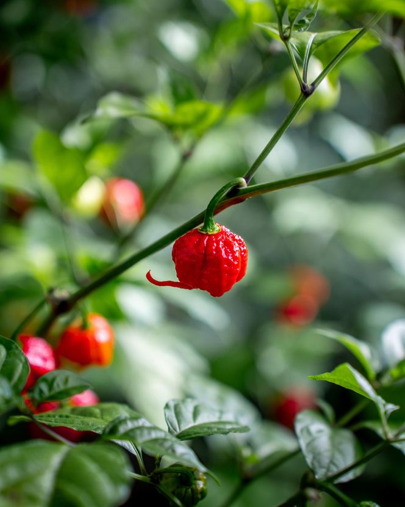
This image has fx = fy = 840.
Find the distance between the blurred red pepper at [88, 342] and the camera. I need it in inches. Close to 17.4 inches.
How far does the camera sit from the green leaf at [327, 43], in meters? The camera is 0.400 meters from the green leaf at [327, 43].
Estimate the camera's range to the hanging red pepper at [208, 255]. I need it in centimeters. 34.7 centimeters from the camera.
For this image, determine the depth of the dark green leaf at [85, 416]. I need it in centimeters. It's roughly 34.7 centimeters from the lens.
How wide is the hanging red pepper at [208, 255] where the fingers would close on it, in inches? The hanging red pepper at [208, 255]: about 1.2 inches.
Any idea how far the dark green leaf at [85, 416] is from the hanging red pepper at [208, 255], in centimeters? Just about 8.4 centimeters.
